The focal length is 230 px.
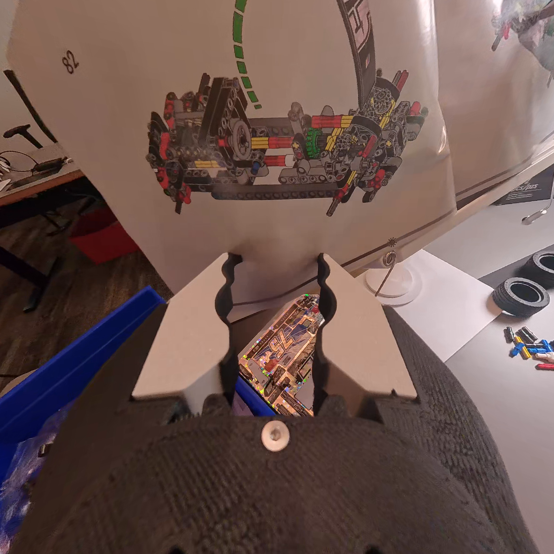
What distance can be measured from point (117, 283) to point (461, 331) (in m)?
1.899

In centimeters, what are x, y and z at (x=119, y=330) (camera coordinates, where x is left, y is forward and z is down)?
(19.0, 28.1, 6.5)

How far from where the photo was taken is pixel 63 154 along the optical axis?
4.134 ft

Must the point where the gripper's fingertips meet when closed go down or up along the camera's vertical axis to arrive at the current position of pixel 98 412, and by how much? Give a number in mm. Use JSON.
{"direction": "down", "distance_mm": 48}

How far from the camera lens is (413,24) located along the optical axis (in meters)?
0.107

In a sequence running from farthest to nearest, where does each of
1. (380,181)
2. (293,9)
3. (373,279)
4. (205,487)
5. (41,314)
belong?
(41,314) > (373,279) > (380,181) > (293,9) > (205,487)

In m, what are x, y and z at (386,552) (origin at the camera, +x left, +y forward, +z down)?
(-0.017, 0.037, 0.043)

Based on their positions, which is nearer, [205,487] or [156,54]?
[205,487]

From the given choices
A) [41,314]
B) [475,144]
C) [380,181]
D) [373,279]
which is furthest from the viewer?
[41,314]

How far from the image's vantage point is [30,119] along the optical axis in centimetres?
208.0

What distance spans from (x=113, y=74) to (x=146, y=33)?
0.021 meters

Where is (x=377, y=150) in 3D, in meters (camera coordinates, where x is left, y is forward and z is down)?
(-0.055, 0.127, -0.069)

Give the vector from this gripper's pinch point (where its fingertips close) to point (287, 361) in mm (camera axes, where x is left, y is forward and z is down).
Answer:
(-14, 144, 122)

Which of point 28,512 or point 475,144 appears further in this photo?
point 475,144

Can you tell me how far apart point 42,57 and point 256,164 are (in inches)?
3.71

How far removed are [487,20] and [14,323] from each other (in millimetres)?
2446

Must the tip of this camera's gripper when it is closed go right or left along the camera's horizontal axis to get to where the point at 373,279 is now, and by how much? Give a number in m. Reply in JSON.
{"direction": "right", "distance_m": 0.138}

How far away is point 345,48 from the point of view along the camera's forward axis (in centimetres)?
10.4

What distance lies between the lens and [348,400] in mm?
67

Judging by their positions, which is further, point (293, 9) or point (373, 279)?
point (373, 279)

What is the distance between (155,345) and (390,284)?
31.5 cm

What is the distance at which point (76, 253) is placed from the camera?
78.75 inches

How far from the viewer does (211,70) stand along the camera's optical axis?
101mm

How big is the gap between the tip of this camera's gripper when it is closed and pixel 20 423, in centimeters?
33.0

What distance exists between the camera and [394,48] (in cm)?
10.8

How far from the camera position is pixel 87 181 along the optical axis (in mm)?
1155

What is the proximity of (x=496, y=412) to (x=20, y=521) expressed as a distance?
414 millimetres
